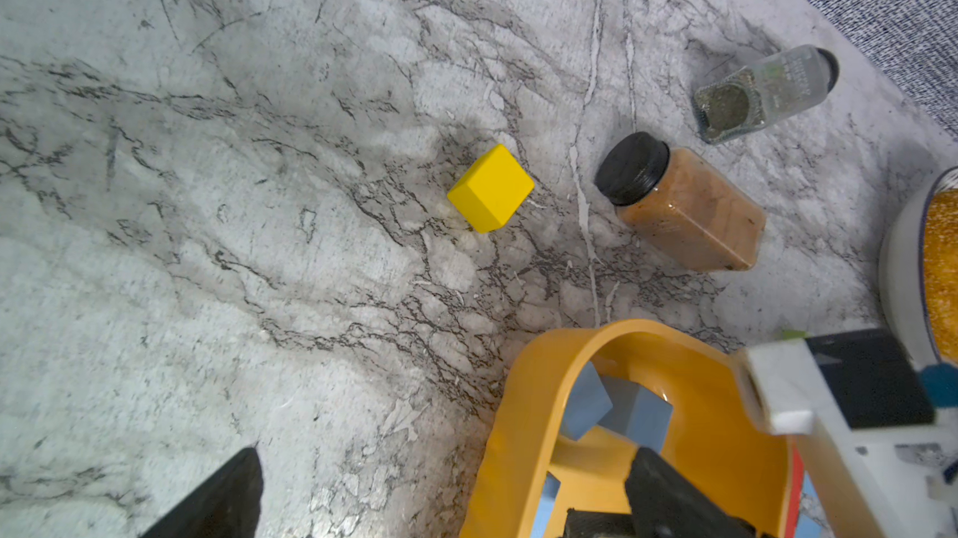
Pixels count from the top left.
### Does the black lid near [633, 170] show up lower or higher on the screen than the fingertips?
Higher.

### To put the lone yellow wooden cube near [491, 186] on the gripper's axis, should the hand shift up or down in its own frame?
Up.

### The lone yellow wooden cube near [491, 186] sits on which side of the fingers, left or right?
Right.

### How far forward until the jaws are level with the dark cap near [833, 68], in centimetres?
24.2 centimetres.

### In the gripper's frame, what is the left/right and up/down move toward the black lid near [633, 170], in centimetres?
Right 11.3 centimetres and up 3.2 centimetres.

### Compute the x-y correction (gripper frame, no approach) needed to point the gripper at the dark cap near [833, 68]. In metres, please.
Right 0.292 metres and up 0.081 metres.

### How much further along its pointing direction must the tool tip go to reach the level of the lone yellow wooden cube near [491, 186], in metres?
0.121 metres.

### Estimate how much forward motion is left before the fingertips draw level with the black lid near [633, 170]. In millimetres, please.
151 millimetres.

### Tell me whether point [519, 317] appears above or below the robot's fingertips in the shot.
Above.

